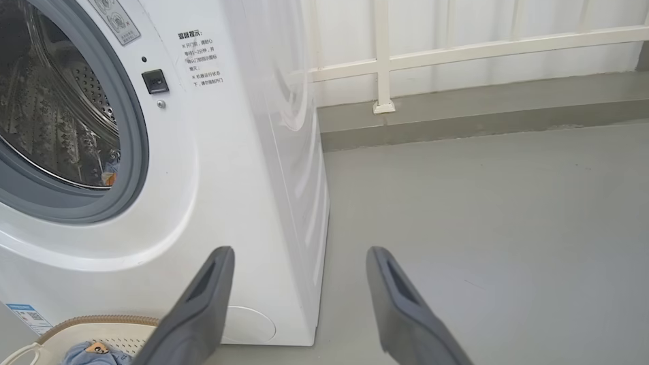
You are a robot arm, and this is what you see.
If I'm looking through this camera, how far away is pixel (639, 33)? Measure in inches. Maybe 38.2 inches.
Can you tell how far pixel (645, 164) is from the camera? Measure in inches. Somewhere near 33.4 inches.
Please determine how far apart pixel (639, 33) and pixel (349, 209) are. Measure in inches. It's about 36.7 inches.
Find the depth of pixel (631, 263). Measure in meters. Looks like 0.609 meters.
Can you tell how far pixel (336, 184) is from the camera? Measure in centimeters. Roughly 96.7 centimeters from the viewpoint.
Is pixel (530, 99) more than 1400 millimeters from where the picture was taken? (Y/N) N
